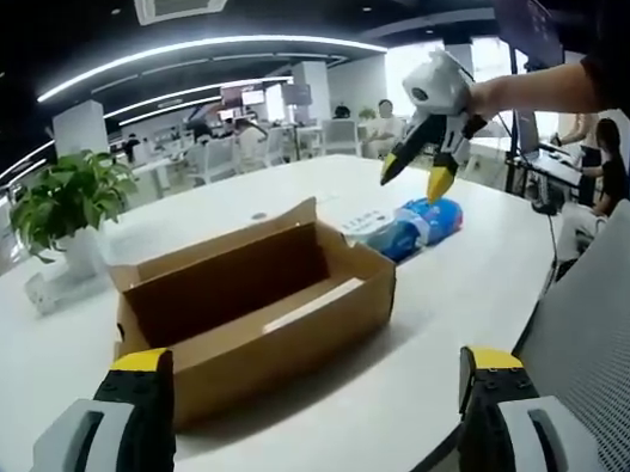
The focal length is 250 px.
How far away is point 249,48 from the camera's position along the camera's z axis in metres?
4.172

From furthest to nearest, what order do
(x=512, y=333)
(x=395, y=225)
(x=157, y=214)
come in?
(x=157, y=214) > (x=395, y=225) > (x=512, y=333)

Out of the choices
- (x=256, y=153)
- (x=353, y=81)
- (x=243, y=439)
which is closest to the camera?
(x=243, y=439)

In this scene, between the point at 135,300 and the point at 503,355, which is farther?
the point at 135,300

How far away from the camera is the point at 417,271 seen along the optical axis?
0.375m

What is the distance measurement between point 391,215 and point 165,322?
1.215 feet

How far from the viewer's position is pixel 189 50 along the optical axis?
3442mm

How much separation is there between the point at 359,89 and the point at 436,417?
274.18 inches

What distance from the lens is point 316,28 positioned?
3.883 metres

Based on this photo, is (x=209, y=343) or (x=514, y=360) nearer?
(x=514, y=360)

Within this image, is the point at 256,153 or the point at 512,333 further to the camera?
the point at 256,153

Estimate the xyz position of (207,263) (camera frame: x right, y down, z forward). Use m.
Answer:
(-0.133, 0.033, 0.294)

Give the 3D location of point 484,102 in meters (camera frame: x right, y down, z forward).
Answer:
(0.231, -0.184, 0.252)

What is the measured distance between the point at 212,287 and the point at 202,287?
0.51 inches

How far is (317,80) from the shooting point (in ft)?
19.799

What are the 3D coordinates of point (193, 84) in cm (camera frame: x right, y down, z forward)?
(-307.1, -389.0, 506.6)

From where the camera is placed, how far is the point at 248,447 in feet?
0.537

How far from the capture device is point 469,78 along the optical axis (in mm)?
248

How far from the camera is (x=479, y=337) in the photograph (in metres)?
0.243

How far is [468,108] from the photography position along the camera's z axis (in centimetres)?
25.7

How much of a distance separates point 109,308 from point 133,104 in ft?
22.310

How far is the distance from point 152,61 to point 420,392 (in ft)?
18.423

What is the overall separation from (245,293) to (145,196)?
3.080 metres
